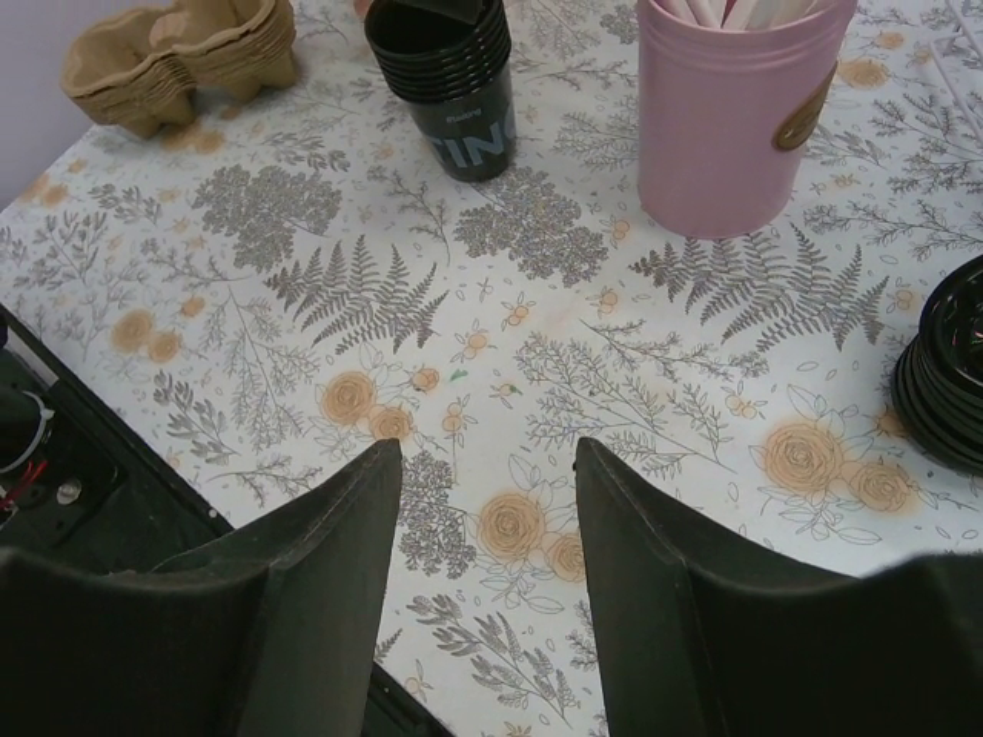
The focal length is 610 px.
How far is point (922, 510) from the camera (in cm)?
31.6
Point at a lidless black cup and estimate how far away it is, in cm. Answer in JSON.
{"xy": [446, 65], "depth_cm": 36.8}
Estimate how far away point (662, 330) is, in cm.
39.1
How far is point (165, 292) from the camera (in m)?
0.504
